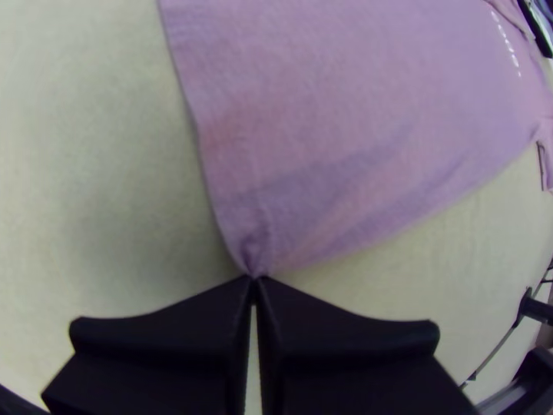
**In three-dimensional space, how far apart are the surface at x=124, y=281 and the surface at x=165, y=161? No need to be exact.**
60 millimetres

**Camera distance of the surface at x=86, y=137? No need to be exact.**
97 millimetres

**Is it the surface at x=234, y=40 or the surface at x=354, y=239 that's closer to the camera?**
the surface at x=234, y=40

